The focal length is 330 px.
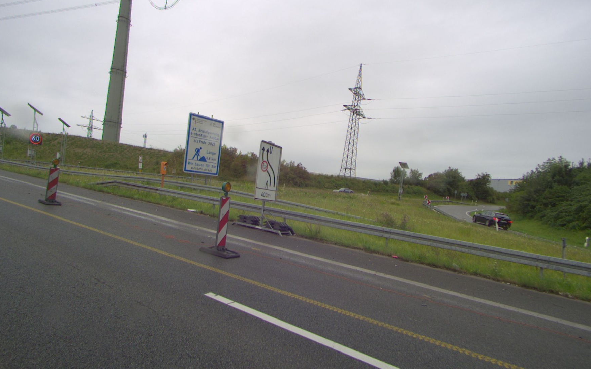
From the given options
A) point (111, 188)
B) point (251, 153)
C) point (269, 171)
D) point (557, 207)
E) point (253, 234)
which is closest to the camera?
point (253, 234)

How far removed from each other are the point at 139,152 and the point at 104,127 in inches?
841

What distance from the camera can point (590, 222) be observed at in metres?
30.0

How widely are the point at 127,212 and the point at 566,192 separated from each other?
1697 inches

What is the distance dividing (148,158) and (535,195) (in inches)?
2397

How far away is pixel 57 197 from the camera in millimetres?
13065

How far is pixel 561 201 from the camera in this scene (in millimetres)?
36534

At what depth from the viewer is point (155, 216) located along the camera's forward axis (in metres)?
11.4

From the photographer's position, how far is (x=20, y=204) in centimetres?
995

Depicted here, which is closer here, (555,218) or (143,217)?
(143,217)

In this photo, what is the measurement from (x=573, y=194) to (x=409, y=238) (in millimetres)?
36395

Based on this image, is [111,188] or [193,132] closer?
[111,188]

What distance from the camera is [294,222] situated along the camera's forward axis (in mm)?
13257

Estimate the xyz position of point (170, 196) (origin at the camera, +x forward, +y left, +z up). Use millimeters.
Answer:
(17917, 6786, -628)

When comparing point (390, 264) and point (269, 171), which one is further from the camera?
point (269, 171)

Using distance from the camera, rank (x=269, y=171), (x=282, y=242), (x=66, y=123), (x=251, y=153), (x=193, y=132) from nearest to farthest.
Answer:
(x=282, y=242) < (x=269, y=171) < (x=193, y=132) < (x=66, y=123) < (x=251, y=153)

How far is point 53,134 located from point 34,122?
4023cm

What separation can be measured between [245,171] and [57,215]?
56.7 metres

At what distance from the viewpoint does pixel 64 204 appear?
11459mm

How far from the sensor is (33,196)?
1244cm

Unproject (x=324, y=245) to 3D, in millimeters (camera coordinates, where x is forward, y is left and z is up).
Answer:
(10122, -871, -1799)

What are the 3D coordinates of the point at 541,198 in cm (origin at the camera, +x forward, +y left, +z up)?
(3856, -2816, -153)

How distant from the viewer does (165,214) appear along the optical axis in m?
12.4
